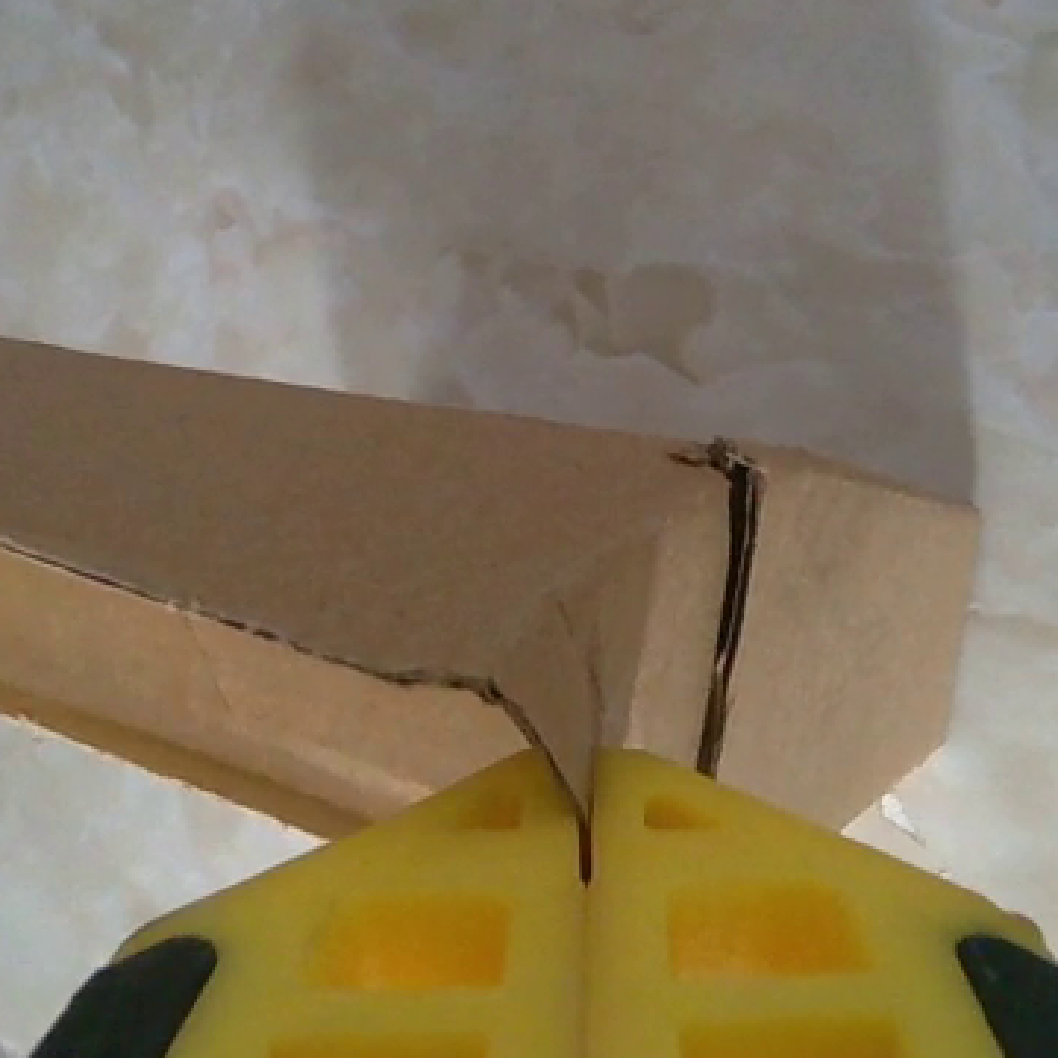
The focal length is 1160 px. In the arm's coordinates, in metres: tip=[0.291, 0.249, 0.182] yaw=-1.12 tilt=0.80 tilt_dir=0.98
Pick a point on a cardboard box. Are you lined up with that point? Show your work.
Cardboard box: at (301, 601)
Going straight down, the gripper lands at: (805, 746)
Offset right in the picture ≈ -0.019 m
Offset up in the picture ≈ 0.017 m
Picture right, in the arm's axes = (cos(yaw), sin(yaw)) = (cos(-1.12), sin(-1.12)) = (0.436, -0.900)
Picture up, in the arm's axes = (-sin(yaw), cos(yaw)) = (0.900, 0.436)
Move = offset right · picture right + offset up · picture up = -0.019 · (0.436, -0.900) + 0.017 · (0.900, 0.436) = (0.007, 0.025) m
New position = tip + move = (0.291, 0.249) + (0.007, 0.025) = (0.298, 0.274) m
Length of the move = √(0.007² + 0.025²) = 0.026 m
Lined up (within 0.02 m)? 0.026 ≥ 0.02, so no
